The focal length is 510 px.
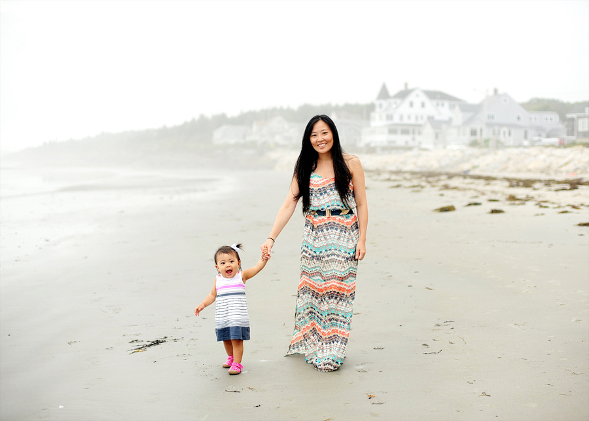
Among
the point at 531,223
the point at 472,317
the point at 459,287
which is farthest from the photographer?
the point at 531,223

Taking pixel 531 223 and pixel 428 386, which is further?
pixel 531 223

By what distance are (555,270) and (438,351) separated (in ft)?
9.41

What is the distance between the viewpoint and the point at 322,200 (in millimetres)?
3498

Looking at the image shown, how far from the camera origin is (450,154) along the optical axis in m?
38.5

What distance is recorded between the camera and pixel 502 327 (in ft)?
13.2

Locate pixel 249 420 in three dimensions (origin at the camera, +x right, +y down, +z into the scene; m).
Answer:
(-0.23, 1.10, 2.68)

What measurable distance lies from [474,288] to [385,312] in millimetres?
1247

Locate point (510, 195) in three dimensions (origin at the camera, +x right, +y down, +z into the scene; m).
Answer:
(5.96, -0.42, 14.16)

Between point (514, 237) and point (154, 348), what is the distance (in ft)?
20.2

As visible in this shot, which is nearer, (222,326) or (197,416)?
(197,416)

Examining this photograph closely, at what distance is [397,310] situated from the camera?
15.2 feet

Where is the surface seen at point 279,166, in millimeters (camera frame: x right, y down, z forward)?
(-1837, -5470, 63969)

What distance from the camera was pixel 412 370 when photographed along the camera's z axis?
331 centimetres

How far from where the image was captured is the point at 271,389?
3.07m

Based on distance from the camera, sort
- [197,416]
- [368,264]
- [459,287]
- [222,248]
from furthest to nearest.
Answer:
[368,264] → [459,287] → [222,248] → [197,416]

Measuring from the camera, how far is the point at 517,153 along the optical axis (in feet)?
100.0

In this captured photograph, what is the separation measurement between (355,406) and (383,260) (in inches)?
163

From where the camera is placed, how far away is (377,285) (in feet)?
18.2

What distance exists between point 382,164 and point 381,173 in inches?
425

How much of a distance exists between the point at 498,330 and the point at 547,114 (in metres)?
63.7

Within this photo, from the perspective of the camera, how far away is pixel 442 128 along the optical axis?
61656 millimetres

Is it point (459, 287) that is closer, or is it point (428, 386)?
point (428, 386)
